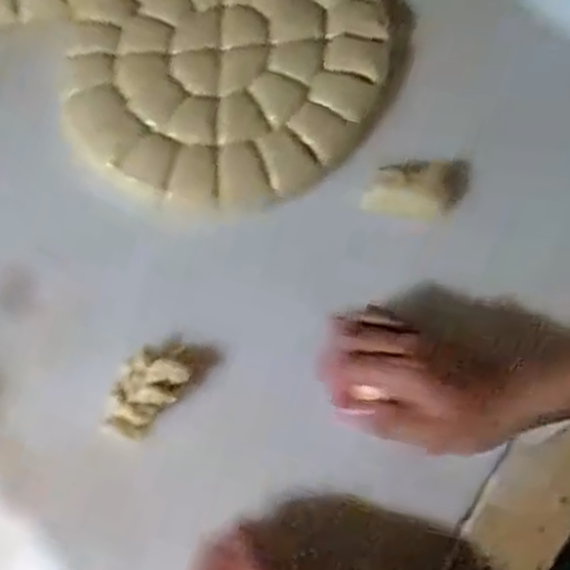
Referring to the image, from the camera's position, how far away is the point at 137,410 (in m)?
0.512

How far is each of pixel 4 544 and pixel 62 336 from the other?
0.171 m

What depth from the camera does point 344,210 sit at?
0.803 m

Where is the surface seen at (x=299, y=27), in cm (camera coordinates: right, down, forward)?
(0.7, -20.3, 64.8)

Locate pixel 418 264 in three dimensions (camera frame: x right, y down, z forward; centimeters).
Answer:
(15.1, -1.7, 91.4)

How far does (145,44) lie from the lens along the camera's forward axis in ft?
2.050

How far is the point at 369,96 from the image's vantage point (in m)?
0.657

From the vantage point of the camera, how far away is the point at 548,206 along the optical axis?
0.859 m

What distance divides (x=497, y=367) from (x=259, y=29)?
336 millimetres

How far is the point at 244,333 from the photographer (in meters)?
0.886

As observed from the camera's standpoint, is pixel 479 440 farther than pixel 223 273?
No

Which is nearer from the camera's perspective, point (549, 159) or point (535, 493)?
point (535, 493)

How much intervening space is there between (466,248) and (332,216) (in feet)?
0.571

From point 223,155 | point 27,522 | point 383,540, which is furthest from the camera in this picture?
point 223,155

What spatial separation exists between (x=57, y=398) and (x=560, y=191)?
57.6 cm

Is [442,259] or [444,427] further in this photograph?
[442,259]

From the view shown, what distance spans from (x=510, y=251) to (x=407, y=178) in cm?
30.9

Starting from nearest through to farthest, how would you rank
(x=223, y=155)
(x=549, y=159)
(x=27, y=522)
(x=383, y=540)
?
(x=27, y=522)
(x=383, y=540)
(x=223, y=155)
(x=549, y=159)

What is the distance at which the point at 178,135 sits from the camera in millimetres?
593

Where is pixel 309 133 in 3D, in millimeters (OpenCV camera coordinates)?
(16, -114, 611)

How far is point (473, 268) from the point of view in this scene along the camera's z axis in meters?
0.900

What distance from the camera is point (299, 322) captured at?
0.885m

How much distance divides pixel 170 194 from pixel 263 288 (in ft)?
0.940
